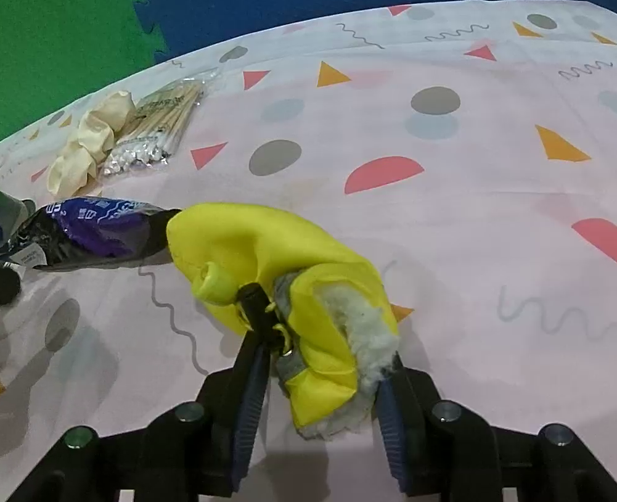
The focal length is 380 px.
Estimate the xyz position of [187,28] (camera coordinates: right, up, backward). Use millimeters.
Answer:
(-148, 266, -382)

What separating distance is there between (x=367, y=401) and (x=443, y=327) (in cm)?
4.0

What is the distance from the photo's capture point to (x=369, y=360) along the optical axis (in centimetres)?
9.6

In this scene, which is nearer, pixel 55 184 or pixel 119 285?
pixel 119 285

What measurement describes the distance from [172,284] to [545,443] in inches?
6.30

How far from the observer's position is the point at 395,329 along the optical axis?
0.103 m

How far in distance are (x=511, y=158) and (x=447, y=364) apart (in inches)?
4.38

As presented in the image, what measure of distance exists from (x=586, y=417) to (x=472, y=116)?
0.551 ft

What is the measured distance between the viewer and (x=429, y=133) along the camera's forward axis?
0.629 ft

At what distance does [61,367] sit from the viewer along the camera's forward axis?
0.507 feet

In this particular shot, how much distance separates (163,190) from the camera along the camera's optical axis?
0.729ft

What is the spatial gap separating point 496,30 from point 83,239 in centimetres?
35.5

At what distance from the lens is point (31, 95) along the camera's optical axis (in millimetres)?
437

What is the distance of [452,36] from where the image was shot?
27.0 centimetres

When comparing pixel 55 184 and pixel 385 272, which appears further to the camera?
pixel 55 184

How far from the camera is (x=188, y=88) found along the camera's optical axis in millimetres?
294

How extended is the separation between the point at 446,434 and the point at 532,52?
29.5cm

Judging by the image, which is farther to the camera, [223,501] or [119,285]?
[119,285]

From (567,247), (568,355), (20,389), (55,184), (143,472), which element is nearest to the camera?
(143,472)

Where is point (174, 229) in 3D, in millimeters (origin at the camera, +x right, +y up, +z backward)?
(-44, 7, -119)

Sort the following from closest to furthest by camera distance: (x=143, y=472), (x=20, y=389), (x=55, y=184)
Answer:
(x=143, y=472), (x=20, y=389), (x=55, y=184)

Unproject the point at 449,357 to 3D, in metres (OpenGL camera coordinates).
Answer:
(0.047, -0.036, -0.118)

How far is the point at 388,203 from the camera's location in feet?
0.549
